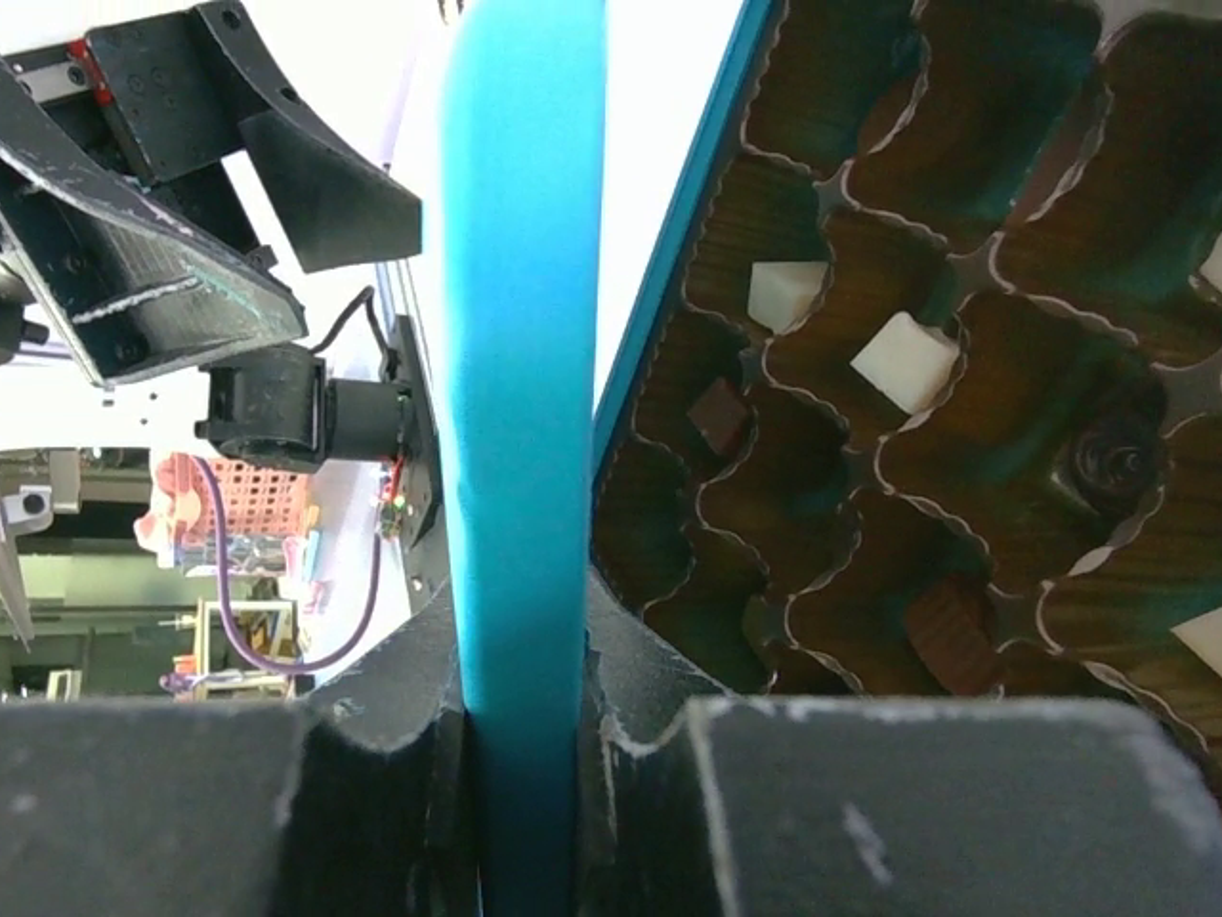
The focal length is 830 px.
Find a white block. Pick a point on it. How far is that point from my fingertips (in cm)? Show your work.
Where the fingertips would meet: at (523, 554), depth ≈ 15.0 cm
White block: at (904, 362), depth ≈ 17.7 cm
Forward = object depth - fingertip depth = 17.7 - 15.0 = 2.7 cm
Right of the fingertips ≈ 8.2 cm
Down from the fingertips ≈ -3.8 cm
Straight-line distance = sqrt(forward^2 + right^2 + down^2) = sqrt(2.7^2 + 8.2^2 + (-3.8)^2) = 9.4 cm
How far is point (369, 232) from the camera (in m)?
0.301
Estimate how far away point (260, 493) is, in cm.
101.0
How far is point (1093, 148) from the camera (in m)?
0.136
